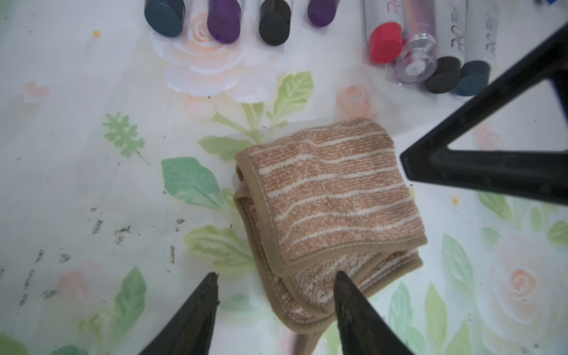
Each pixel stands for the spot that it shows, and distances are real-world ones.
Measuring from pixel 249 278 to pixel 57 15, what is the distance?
25.0 cm

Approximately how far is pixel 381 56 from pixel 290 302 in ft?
0.71

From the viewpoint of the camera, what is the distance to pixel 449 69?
18.7 centimetres

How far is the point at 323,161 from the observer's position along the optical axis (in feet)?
0.47

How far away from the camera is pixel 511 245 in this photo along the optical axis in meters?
0.19

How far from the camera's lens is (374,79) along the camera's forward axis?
0.19 metres

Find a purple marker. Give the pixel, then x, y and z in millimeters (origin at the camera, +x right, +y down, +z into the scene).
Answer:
[222,21], at (-47, -116, 162)

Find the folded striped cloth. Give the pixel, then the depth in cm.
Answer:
[332, 199], 13.6 cm

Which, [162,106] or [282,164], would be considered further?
[162,106]

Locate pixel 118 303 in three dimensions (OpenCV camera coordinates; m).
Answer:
(-0.105, 0.079, 0.129)

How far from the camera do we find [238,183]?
0.15m

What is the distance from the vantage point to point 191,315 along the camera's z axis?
2.71 inches

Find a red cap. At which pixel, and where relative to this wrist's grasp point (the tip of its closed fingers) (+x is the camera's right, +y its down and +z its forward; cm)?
[386, 41], offset (9.8, -16.6, 8.9)

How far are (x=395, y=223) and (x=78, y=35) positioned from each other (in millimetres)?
281

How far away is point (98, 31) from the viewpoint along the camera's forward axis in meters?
0.16

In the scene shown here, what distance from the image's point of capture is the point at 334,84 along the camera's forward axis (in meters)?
0.18

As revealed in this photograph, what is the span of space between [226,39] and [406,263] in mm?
222

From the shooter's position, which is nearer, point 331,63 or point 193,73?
point 193,73

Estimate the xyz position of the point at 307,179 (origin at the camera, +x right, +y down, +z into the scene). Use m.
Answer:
(0.018, 0.004, 0.133)
